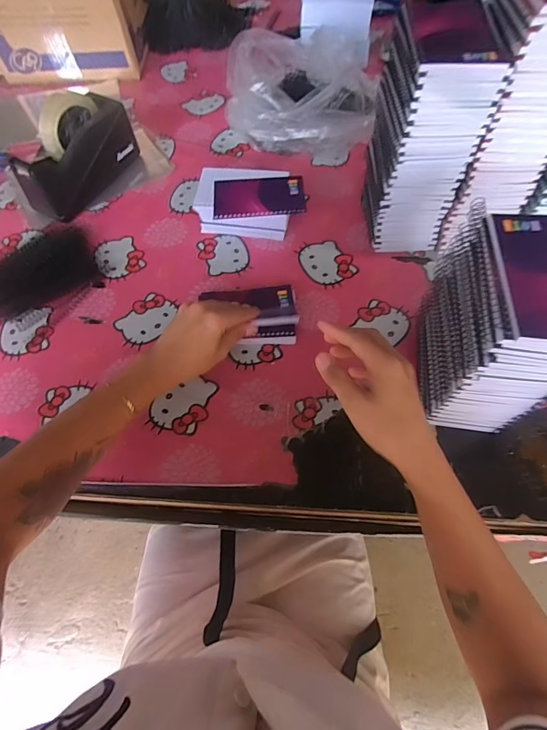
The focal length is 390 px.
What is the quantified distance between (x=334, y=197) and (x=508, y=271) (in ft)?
1.303

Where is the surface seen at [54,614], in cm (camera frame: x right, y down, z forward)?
(-65.4, 74.2, 116.6)

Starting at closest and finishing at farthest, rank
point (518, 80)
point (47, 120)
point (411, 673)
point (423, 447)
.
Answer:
1. point (423, 447)
2. point (518, 80)
3. point (47, 120)
4. point (411, 673)

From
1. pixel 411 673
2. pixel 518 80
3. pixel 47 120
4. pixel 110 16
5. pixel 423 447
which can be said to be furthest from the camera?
pixel 411 673

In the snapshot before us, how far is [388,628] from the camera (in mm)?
1128

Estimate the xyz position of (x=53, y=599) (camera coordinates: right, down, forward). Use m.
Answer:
(-0.666, 0.709, 1.185)

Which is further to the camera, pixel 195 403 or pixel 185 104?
pixel 185 104

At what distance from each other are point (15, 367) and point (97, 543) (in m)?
0.949

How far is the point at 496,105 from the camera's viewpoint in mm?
405

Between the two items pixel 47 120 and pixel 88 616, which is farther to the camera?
pixel 88 616

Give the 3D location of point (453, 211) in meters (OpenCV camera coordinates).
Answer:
(0.245, -0.208, 0.532)

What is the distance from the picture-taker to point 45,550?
4.051 ft

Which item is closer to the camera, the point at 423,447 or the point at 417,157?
the point at 423,447

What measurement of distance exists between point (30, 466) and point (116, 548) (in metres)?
1.062

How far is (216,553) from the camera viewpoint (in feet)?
1.874

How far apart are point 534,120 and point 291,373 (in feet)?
1.285

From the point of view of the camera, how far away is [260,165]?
70.2 cm

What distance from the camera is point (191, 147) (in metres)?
0.734

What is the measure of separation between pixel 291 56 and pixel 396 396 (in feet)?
2.329

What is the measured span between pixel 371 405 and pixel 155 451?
0.887ft

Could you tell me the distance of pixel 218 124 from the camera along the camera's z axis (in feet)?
2.510

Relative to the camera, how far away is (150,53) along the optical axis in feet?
2.950

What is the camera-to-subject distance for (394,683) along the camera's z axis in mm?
1078
